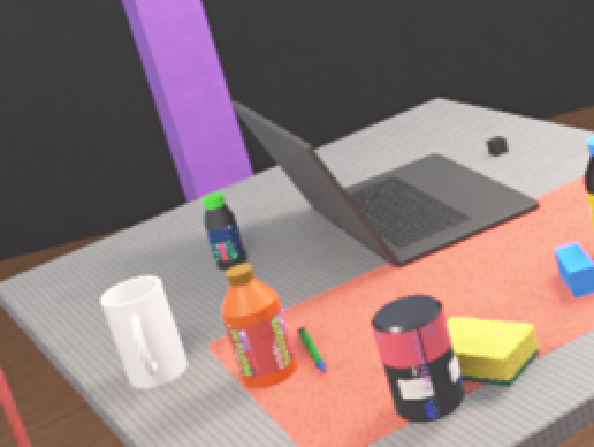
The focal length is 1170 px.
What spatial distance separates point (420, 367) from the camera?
45.53 inches

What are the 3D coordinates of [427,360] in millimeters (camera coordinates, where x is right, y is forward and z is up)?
(128, 1155, -135)

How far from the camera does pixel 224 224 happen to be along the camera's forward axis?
1682 mm

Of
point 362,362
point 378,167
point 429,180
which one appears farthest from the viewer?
point 378,167

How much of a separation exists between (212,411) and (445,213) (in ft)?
1.567

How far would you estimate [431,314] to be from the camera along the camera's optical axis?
115.2cm

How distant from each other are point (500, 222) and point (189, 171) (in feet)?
4.099

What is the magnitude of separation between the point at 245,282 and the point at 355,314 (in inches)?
7.51

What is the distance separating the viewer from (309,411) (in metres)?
1.273

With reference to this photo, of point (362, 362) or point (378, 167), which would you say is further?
point (378, 167)

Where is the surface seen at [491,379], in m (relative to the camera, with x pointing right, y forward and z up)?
(0.201, 1.210, -0.161)

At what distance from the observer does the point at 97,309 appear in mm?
1704

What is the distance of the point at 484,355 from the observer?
120.1 cm

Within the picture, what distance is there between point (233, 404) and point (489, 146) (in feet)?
2.296

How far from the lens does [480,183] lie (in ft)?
5.607

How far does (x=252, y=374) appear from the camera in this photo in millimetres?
1347
